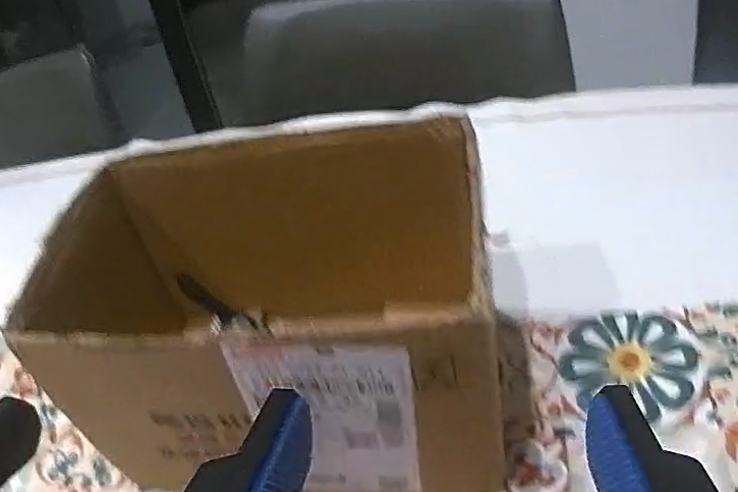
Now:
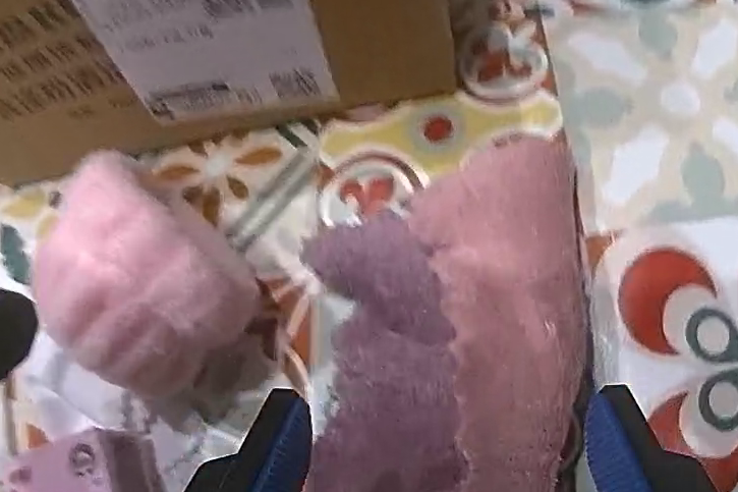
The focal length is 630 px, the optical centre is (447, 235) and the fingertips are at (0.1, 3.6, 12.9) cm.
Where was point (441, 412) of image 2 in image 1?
out of view
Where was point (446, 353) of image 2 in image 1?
out of view
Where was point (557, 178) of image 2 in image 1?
out of view
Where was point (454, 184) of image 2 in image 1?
out of view
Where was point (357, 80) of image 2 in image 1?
[437, 484]
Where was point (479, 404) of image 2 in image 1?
out of view
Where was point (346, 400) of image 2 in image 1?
out of view
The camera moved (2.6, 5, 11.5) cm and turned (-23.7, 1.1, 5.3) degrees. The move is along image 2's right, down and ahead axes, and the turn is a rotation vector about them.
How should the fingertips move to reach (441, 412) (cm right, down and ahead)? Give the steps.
Same point in image 1: out of view, so can't triangulate
Estimated depth: about 16.1 cm
Right of the camera = (x - centre x) * depth / focal length = (441 - 447) * 16.1 / 630 = -0.2 cm
Down from the camera = (y - centre y) * depth / focal length = (412 - 235) * 16.1 / 630 = 4.5 cm
Offset = (right, down, depth) - fingertips = (-0.2, 4.5, 16.1) - (0.1, 3.6, 12.9) = (-0.3, 0.9, 3.2) cm
Between the fingers? no
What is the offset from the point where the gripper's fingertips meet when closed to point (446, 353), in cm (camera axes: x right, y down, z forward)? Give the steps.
Same point in image 1: out of view, so can't triangulate
Estimated depth: about 16.9 cm
Right of the camera = (x - centre x) * depth / focal length = (446 - 447) * 16.9 / 630 = 0.0 cm
Down from the camera = (y - centre y) * depth / focal length = (353 - 235) * 16.9 / 630 = 3.2 cm
Offset = (right, down, depth) - fingertips = (0.0, 3.2, 16.9) - (0.1, 3.6, 12.9) = (-0.1, -0.4, 4.0) cm
Between the fingers? no
